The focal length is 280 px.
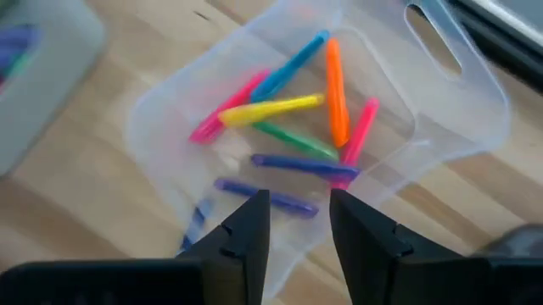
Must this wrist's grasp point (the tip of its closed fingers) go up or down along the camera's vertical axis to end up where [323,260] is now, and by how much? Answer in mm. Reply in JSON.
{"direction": "down", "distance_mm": 73}

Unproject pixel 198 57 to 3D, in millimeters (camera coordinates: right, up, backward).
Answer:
(-65, 80, -231)

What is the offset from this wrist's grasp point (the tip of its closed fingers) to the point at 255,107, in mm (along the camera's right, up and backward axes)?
(-26, 53, -101)

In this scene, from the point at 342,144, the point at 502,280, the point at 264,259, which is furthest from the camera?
the point at 342,144

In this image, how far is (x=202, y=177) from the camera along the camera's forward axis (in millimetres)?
233

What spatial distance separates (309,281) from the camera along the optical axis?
233 mm

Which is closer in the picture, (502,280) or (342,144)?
(502,280)

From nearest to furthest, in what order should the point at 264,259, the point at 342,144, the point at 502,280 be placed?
the point at 502,280, the point at 264,259, the point at 342,144

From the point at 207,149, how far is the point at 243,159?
0.105 feet

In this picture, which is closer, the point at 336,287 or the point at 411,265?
the point at 411,265

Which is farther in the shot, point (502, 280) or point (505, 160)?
point (505, 160)

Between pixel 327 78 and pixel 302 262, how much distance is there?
0.16 metres

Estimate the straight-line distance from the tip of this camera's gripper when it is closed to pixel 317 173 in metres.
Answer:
0.12

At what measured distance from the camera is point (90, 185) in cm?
23.5

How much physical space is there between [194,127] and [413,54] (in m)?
0.19

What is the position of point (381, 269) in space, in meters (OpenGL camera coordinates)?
(0.025, -0.028, -0.064)

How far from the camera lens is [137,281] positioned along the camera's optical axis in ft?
0.12

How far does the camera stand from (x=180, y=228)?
0.768 feet

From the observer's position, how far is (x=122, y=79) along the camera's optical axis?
232mm

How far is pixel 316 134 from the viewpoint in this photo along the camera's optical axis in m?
0.23

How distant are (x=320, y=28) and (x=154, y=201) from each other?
202 mm

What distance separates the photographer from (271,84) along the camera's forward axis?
21.9cm

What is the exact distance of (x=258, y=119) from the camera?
216mm

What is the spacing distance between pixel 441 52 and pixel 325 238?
18.3 cm

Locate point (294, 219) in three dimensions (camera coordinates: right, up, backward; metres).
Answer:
(0.016, -0.057, -0.230)

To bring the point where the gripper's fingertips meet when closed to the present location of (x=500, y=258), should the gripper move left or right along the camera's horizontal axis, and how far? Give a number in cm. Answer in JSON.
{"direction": "right", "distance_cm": 1.9}

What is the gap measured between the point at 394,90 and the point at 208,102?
156 mm
